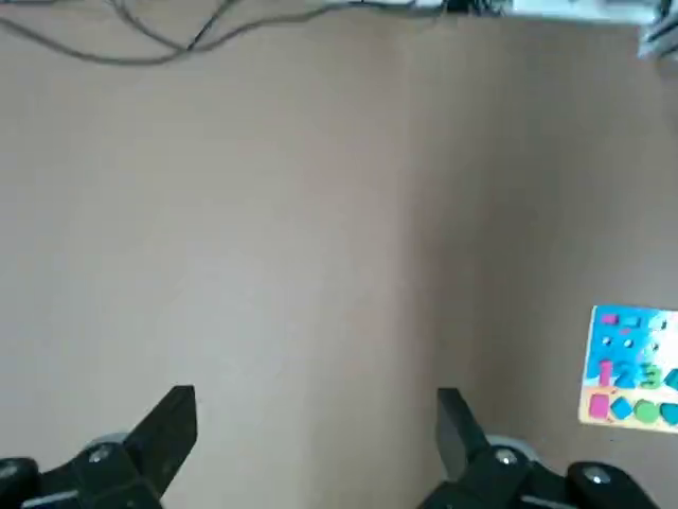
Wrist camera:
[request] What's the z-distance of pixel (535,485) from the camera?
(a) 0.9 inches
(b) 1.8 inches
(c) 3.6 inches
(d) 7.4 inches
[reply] c
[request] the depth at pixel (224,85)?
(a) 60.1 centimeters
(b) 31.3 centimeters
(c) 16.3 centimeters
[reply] a
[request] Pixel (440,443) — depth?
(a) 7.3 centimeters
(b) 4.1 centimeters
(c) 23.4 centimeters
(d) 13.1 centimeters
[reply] d
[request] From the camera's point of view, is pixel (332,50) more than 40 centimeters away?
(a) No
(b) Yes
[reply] b
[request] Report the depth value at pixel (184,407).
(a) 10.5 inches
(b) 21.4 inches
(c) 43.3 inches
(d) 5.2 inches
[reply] d
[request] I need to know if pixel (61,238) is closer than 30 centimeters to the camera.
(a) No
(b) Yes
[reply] a
